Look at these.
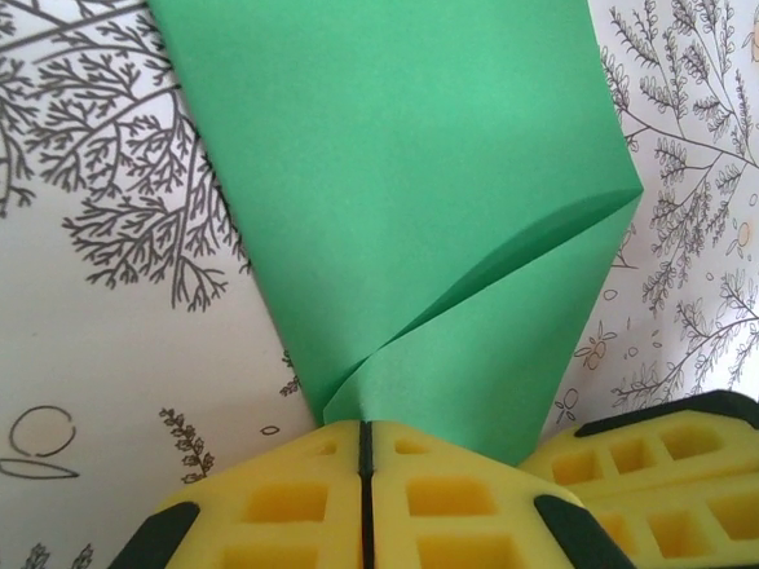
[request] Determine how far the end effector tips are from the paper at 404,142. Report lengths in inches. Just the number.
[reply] 2.2
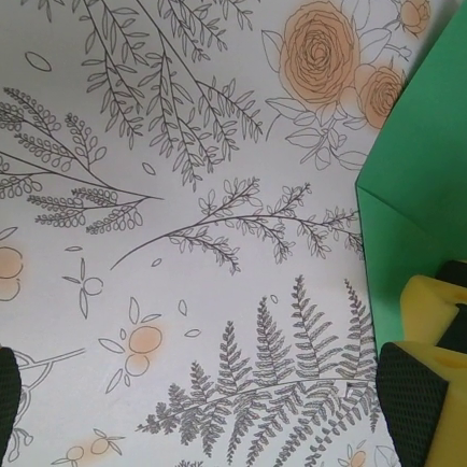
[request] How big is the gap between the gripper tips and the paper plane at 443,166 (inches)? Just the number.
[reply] 6.9
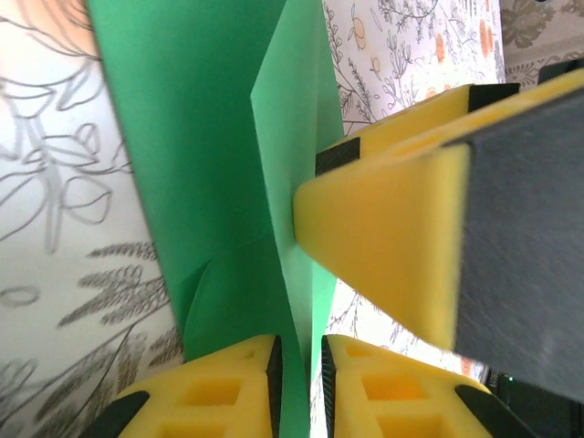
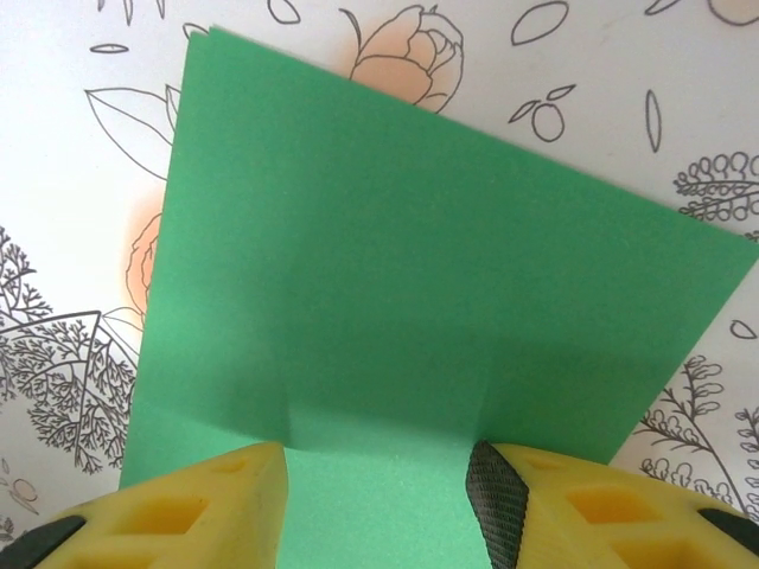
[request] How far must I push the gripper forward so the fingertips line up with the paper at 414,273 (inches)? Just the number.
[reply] 0.2
